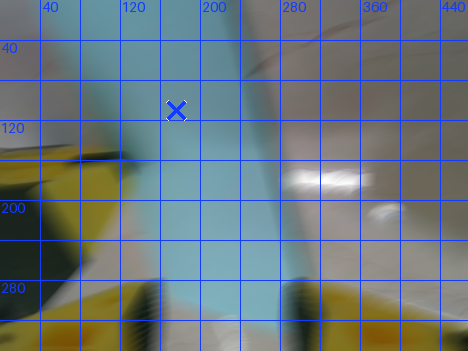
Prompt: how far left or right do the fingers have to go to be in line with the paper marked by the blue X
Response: Left: 1.7 centimeters.

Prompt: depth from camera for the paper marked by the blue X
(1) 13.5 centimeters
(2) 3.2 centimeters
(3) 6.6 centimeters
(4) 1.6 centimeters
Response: (1) 13.5 centimeters

